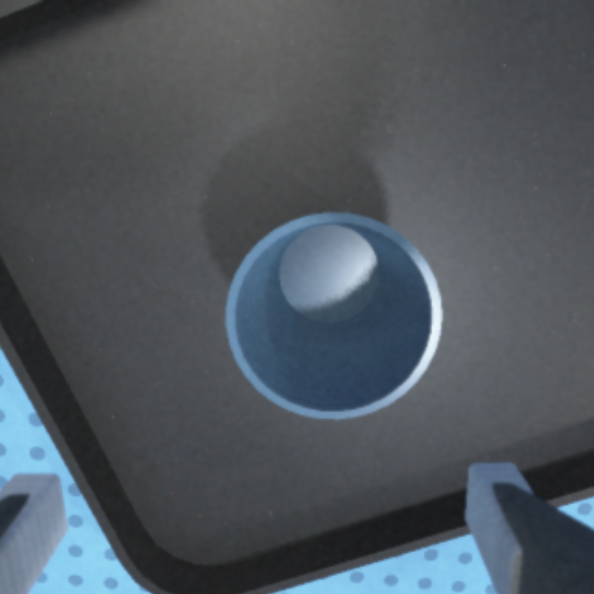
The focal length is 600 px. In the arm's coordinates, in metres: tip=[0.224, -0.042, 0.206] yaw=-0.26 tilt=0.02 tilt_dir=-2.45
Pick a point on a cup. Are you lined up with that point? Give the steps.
Cup: pixel (332, 316)
Where the gripper would land: (293, 301)
Offset right in the picture ≈ 0.019 m
Offset up in the picture ≈ -0.007 m
Picture right, in the arm's axes = (cos(yaw), sin(yaw)) = (cos(-0.26), sin(-0.26)) = (0.966, -0.257)
Picture up, in the arm's axes = (-sin(yaw), cos(yaw)) = (0.257, 0.966)
Move = offset right × picture right + offset up × picture up = 0.019 × (0.966, -0.257) + (-0.007) × (0.257, 0.966) = (0.017, -0.012) m
Goal = tip + move = (0.224, -0.042) + (0.017, -0.012) = (0.241, -0.054) m
Distance to move = √(0.017² + (-0.012)²) = 0.021 m
Lined up (within 0.02 m)? 0.021 ≥ 0.02, so no
